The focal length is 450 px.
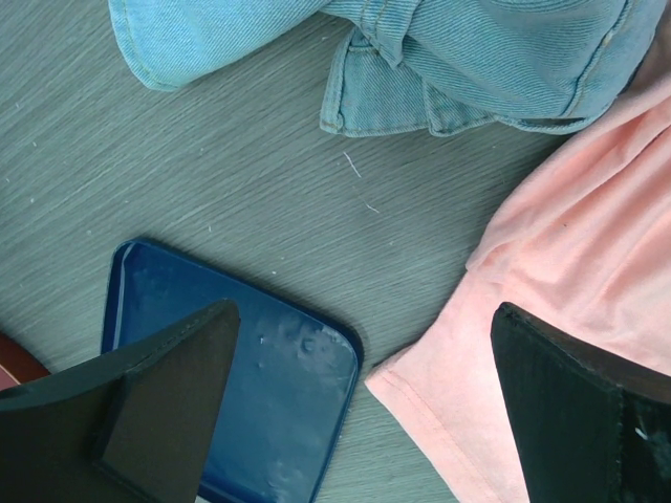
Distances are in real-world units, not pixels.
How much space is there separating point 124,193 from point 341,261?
159 mm

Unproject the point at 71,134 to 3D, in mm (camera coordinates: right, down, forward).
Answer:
(-177, -79, 319)

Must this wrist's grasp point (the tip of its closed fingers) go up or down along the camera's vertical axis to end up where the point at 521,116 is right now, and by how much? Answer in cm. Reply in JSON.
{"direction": "up", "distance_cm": 7.2}

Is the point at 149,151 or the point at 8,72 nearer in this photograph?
the point at 149,151

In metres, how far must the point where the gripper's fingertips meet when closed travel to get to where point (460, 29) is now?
0.10

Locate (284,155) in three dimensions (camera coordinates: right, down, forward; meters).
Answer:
(-0.029, -0.055, 0.265)

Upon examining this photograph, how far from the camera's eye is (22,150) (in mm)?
339

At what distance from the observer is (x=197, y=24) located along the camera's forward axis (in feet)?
0.68

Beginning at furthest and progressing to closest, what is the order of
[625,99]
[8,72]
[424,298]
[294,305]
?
[8,72] > [294,305] > [424,298] > [625,99]

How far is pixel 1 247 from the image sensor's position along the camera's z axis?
1.235 feet

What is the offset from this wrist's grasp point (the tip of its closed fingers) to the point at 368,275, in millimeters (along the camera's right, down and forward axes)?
(11, -6, 116)

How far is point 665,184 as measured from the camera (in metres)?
0.19

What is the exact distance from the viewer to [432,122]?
0.20 meters

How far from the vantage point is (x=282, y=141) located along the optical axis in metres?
0.26

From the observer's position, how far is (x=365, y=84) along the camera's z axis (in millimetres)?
204

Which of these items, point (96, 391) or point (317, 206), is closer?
point (96, 391)

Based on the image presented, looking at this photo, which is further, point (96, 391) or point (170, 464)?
point (170, 464)

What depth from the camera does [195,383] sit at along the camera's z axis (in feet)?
0.39

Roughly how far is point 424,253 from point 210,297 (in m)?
0.15

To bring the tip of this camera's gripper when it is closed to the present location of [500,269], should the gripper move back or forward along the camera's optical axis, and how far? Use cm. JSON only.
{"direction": "forward", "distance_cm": 7.6}

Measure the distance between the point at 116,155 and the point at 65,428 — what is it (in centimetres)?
27.6

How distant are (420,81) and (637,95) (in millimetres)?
88

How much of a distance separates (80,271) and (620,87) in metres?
0.36

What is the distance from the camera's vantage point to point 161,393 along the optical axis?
99 mm

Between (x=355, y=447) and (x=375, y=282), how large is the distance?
12.0 cm

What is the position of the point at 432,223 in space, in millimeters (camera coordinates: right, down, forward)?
(53, -15, 243)

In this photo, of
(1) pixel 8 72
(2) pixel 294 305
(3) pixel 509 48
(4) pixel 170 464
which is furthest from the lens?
(1) pixel 8 72
